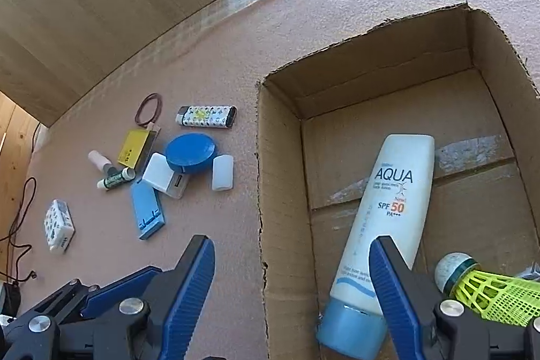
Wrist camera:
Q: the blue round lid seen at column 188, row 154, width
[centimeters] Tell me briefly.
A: I'd put it at 4.9 cm.
